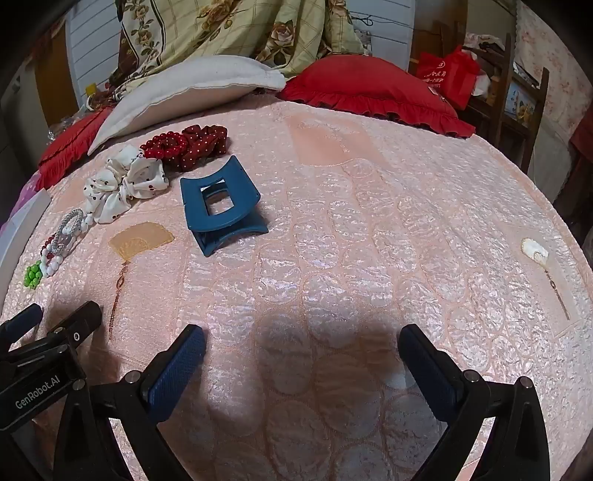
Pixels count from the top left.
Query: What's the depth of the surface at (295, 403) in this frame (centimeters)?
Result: 9.2
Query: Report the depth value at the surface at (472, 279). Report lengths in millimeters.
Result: 128
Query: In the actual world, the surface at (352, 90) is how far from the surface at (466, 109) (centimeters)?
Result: 75.7
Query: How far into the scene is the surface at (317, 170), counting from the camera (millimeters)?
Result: 200
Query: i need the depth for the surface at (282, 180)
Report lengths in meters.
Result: 0.190
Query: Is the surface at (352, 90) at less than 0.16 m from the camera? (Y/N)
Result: N
